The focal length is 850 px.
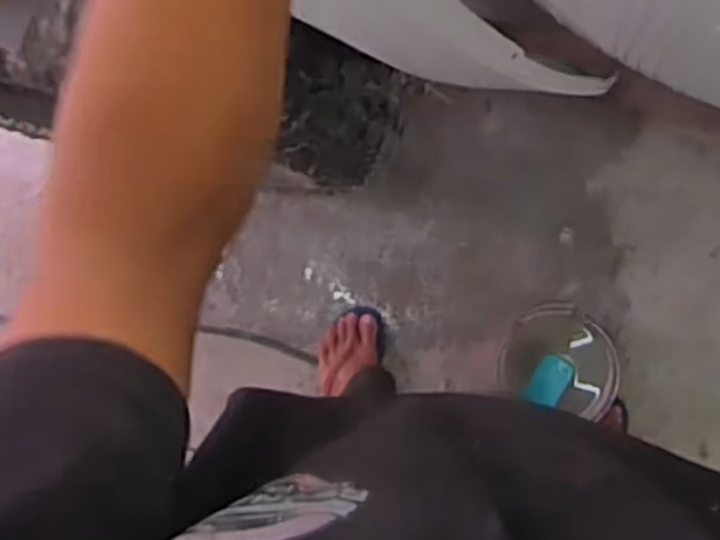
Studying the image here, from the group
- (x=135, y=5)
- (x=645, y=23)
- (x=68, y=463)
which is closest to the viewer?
(x=68, y=463)

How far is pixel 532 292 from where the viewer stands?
158.6 centimetres

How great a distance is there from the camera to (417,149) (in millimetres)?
1634

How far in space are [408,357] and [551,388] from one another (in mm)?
315

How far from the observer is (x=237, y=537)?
0.280 m

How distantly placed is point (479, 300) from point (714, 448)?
53.8 centimetres

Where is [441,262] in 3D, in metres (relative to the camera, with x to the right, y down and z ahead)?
(0.158, -0.015, 1.631)

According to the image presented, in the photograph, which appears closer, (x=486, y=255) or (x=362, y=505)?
(x=362, y=505)

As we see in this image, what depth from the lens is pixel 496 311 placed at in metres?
1.604

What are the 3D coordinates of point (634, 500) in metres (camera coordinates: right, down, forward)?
(0.110, 0.093, 0.335)

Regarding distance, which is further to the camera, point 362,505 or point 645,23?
point 645,23

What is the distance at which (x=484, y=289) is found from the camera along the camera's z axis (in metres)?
1.613

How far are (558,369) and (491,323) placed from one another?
217mm

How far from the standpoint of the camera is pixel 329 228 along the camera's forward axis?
1.639m

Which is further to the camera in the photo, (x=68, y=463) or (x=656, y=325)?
(x=656, y=325)

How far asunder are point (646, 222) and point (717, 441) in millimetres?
443

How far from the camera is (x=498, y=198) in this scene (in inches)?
63.55

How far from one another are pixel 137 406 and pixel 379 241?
1336mm

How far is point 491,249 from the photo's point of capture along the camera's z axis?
1615 mm

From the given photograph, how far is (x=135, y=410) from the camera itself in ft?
1.017

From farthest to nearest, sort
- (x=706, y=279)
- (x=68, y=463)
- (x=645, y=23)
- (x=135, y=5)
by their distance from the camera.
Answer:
(x=706, y=279), (x=645, y=23), (x=135, y=5), (x=68, y=463)

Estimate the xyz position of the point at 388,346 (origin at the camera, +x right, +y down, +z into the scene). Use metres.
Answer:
(0.059, 0.143, 1.630)

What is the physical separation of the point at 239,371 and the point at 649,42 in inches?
46.05
